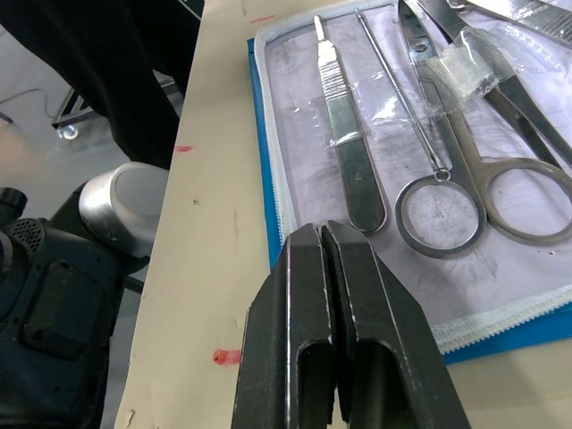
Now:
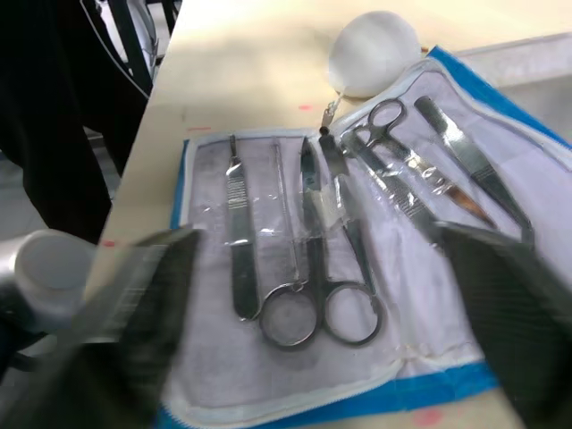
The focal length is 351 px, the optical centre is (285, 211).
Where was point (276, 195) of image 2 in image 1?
[380, 74]
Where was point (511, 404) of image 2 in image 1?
on the gripper
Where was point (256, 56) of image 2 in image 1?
out of view
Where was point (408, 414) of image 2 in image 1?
out of view
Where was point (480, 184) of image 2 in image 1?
out of view
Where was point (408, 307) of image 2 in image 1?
out of view
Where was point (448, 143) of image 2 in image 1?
out of view
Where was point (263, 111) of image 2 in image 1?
out of view
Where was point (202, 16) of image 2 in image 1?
out of view
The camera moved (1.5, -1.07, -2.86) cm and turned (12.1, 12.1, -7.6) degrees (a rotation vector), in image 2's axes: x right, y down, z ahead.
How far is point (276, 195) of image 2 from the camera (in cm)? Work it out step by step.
Same point in image 1: (380, 74)
Lens distortion: small
Without the rotation = (380, 74) rotated by (-12.1, -12.1, 7.6) degrees = (312, 165)
Shift in x = 312 - 276 = 36 px
Pixels from centre = 312 - 285 = 27 px
Depth = (focal length * move right - pixels from centre * move ahead) / shift = (351 * 1.5 - 27 * (-2.86)) / 36 = (526.5 - (-77.22)) / 36 = 603.72 / 36 = 16.8 cm
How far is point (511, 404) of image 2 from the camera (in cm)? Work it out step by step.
Same point in image 1: it moves with the camera, so can't triangulate
Depth by eye: about 6.9 cm
